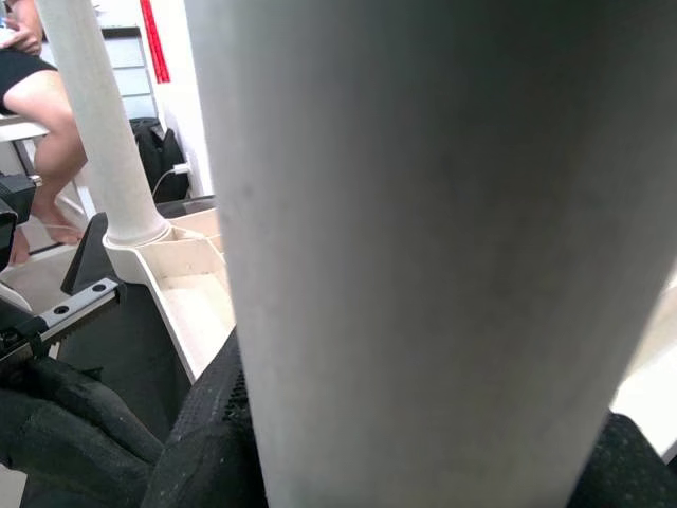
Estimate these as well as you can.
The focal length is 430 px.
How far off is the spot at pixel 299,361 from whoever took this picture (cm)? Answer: 5.6 cm
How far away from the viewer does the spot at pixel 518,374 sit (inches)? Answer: 2.1 in
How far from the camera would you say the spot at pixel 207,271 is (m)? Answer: 0.394 m
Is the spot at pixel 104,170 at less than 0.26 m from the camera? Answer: no
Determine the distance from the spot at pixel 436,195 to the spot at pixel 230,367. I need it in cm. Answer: 4.4 cm
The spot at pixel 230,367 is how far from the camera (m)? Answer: 0.069 m
